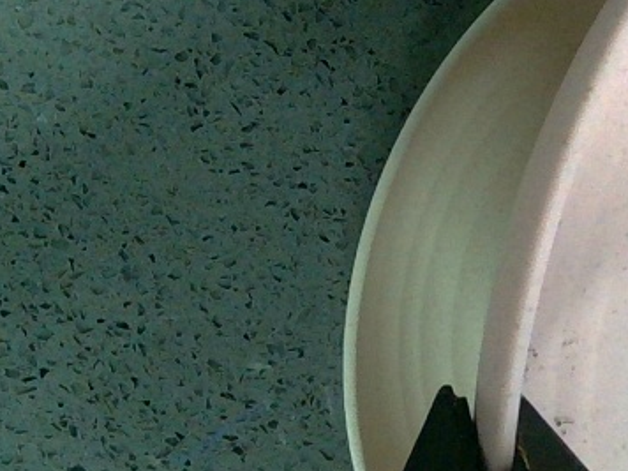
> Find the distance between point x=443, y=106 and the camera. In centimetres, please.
14.3cm.
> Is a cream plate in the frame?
Yep.
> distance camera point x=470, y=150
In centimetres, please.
14.9cm.
